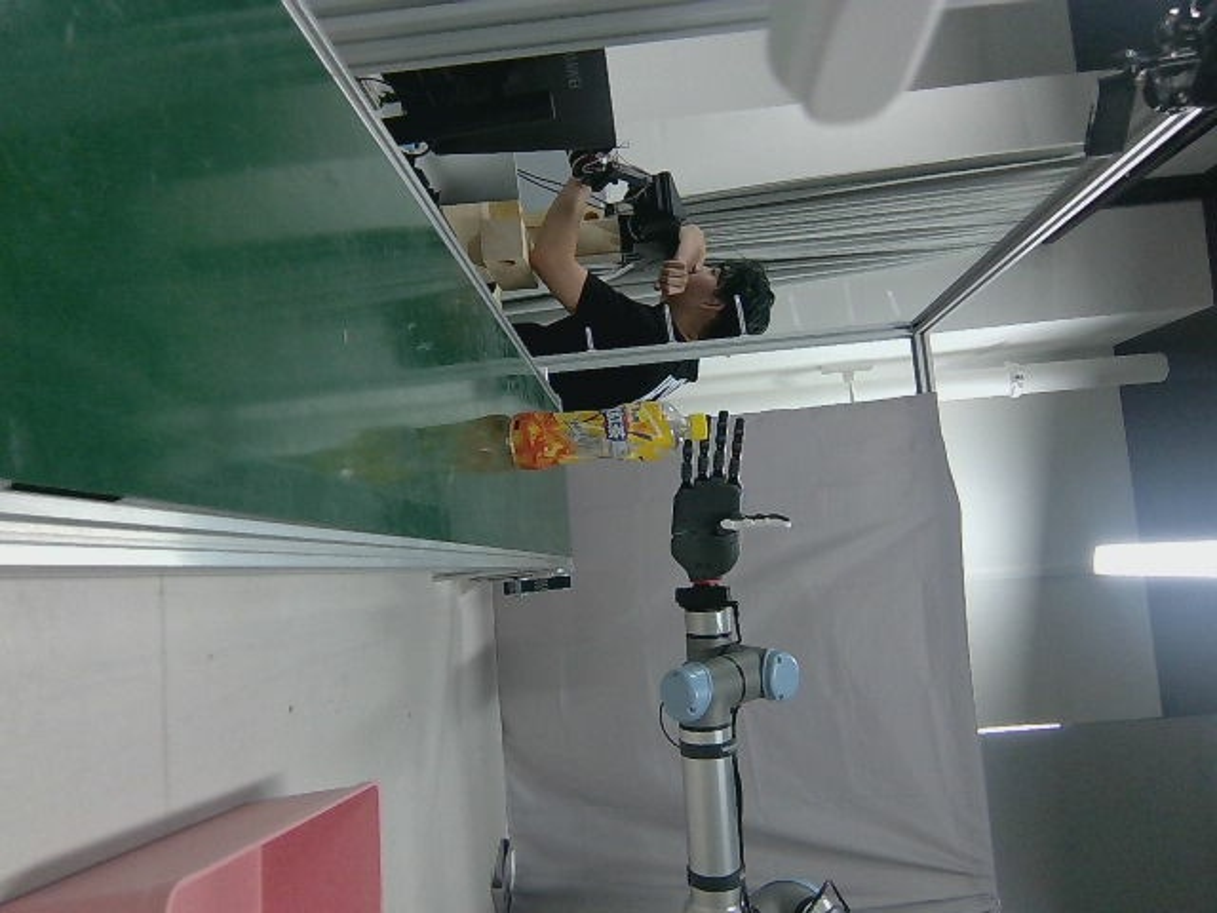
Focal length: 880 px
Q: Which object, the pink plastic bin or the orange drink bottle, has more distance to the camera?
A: orange drink bottle
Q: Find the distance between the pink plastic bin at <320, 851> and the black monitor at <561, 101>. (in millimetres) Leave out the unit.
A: 1041
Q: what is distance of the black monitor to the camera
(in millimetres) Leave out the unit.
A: 1303
